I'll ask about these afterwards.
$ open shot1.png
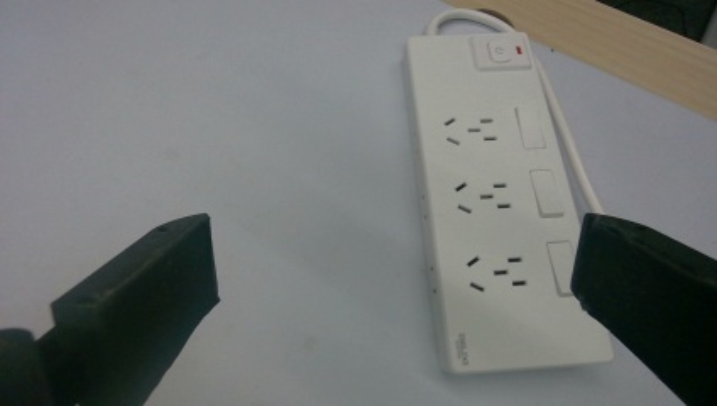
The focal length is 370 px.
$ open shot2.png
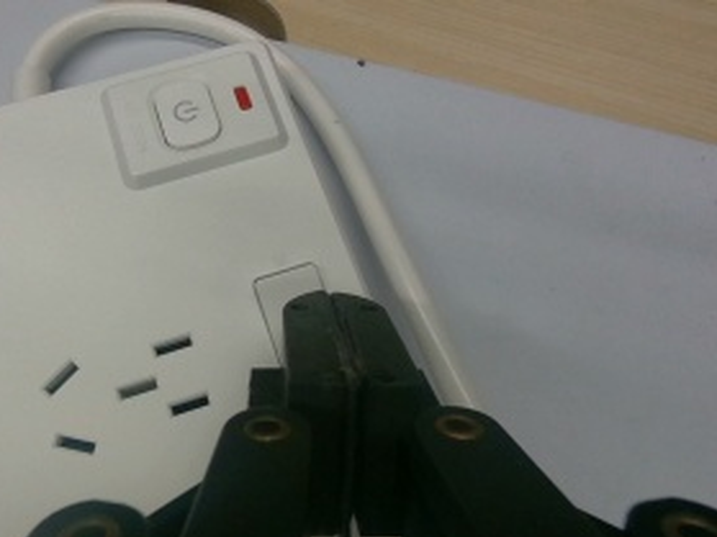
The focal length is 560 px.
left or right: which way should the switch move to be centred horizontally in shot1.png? left
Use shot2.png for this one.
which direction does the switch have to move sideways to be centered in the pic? right
